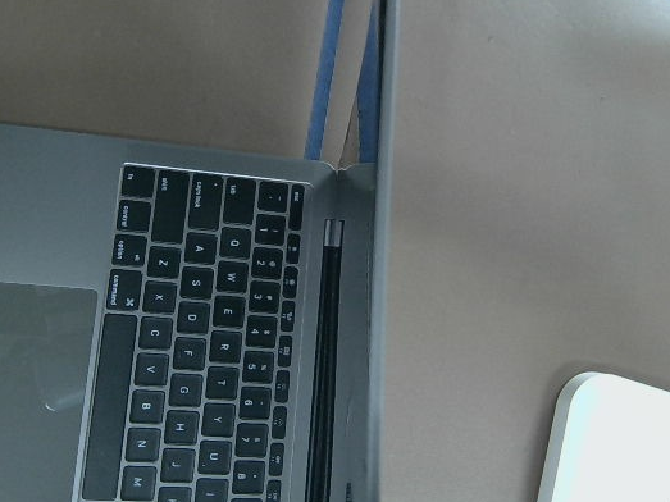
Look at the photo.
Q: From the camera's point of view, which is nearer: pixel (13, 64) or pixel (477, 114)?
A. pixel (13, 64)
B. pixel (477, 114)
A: A
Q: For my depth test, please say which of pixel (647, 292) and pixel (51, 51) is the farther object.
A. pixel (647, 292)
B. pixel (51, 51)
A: A
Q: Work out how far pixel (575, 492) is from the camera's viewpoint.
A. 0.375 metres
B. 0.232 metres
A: A
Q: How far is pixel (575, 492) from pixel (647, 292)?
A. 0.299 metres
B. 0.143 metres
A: B
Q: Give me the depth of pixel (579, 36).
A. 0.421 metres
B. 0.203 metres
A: A
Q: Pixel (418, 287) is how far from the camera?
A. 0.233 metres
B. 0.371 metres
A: B
